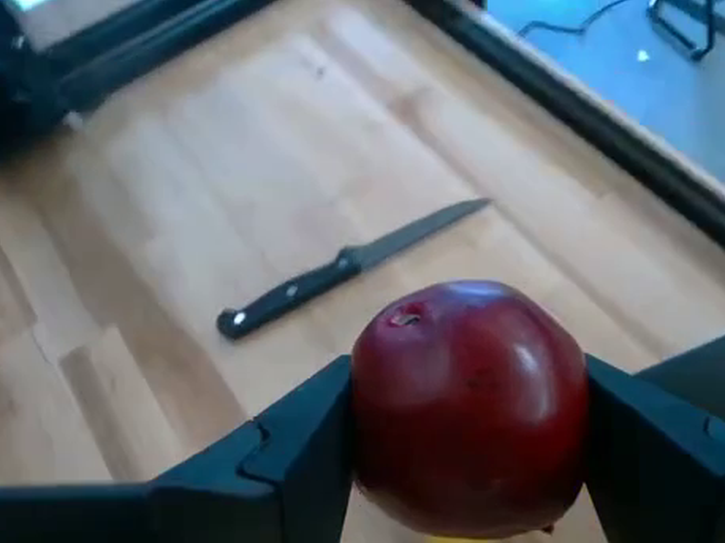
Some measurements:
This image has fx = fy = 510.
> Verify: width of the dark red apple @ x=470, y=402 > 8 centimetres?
No
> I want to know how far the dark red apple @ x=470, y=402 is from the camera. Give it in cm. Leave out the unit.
8.0
